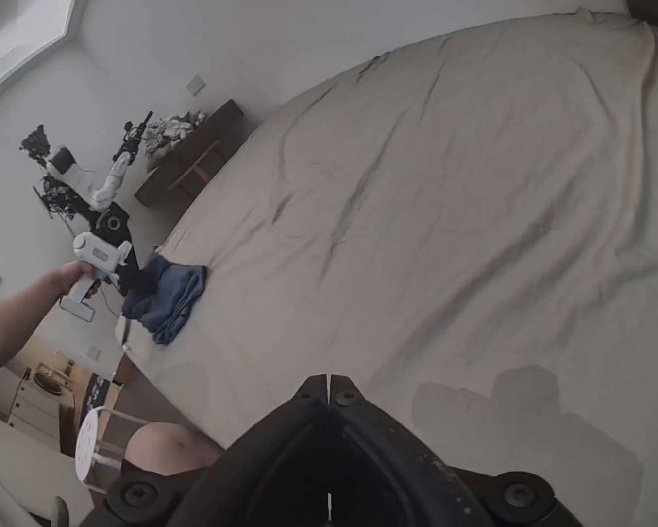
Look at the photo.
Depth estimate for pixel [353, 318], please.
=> Approx. 28.6 centimetres.
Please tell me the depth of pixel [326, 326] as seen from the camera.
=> Approx. 30.0 centimetres.
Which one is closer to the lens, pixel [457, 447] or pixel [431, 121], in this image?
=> Pixel [457, 447].
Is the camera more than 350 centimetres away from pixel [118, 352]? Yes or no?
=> No.
